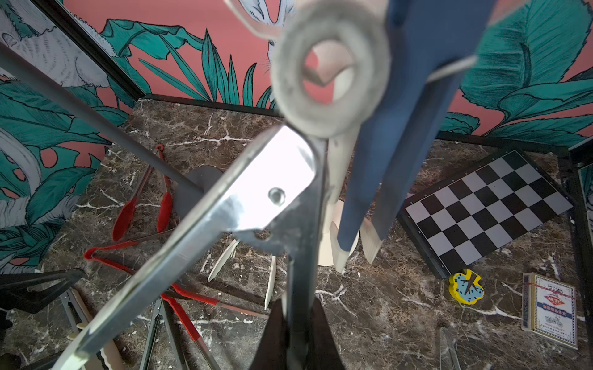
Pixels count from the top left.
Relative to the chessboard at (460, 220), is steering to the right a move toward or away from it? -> toward
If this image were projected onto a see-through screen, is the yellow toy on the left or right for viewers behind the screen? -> left
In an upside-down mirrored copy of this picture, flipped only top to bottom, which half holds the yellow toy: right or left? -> right
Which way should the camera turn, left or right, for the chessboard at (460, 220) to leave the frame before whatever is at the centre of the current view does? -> left
